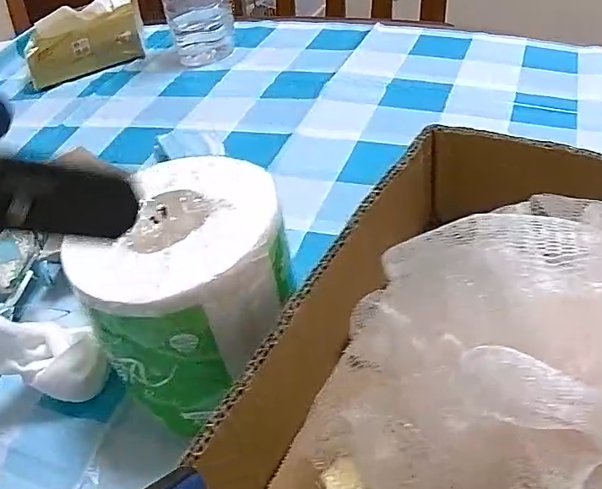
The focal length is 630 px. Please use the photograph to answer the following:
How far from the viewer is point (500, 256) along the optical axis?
188 mm

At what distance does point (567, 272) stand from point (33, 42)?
0.663m

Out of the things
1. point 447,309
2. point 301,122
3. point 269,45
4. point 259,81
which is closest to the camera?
point 447,309

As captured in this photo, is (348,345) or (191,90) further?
(191,90)

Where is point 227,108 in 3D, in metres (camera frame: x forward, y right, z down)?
(0.544, -0.067, -0.120)

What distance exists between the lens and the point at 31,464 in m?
0.294

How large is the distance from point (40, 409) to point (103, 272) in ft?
0.415

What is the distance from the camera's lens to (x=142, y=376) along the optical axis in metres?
0.267

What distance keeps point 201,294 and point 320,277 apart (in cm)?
5.3

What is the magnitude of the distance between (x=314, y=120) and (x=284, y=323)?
0.295 m

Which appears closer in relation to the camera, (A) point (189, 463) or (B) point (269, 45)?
(A) point (189, 463)

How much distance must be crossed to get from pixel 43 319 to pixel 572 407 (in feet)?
1.073

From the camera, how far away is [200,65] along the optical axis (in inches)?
24.67

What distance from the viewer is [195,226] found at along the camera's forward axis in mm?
259

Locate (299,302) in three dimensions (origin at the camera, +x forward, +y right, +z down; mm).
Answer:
(251, -1, 23)

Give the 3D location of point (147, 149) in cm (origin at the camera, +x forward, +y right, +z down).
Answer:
(51.2, -12.9, -8.0)

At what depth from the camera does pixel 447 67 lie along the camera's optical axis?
558 millimetres

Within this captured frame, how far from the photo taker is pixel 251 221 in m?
0.256

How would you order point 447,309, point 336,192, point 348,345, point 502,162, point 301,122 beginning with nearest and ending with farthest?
1. point 447,309
2. point 348,345
3. point 502,162
4. point 336,192
5. point 301,122

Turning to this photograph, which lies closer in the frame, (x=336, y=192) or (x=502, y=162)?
(x=502, y=162)

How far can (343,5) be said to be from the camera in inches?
38.58

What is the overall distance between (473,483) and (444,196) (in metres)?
0.204

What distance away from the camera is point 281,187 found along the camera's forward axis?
441 mm
